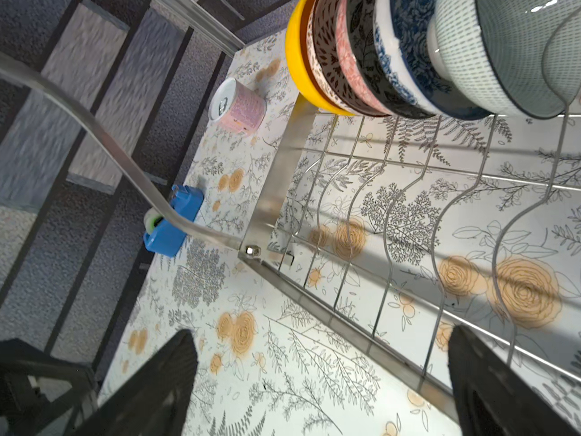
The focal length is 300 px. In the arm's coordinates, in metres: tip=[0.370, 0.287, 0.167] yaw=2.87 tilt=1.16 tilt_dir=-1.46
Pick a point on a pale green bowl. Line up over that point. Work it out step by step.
Pale green bowl: at (513, 10)
Where the gripper would land: (477, 360)
Offset right in the picture ≈ 0.089 m
Offset up in the picture ≈ 0.175 m
Picture right, in the arm's axes = (cos(yaw), sin(yaw)) = (cos(2.87), sin(2.87)) = (-0.963, 0.268)
Picture up, in the arm's axes = (-sin(yaw), cos(yaw)) = (-0.268, -0.963)
Move = offset right × picture right + offset up × picture up = 0.089 × (-0.963, 0.268) + 0.175 × (-0.268, -0.963) = (-0.133, -0.145) m
Target = tip + move = (0.370, 0.287) + (-0.133, -0.145) = (0.237, 0.142) m
Length of the move = √((-0.133)² + (-0.145)²) = 0.197 m
Lined up before the move (within 0.02 m)? 0.197 ≥ 0.02, so no
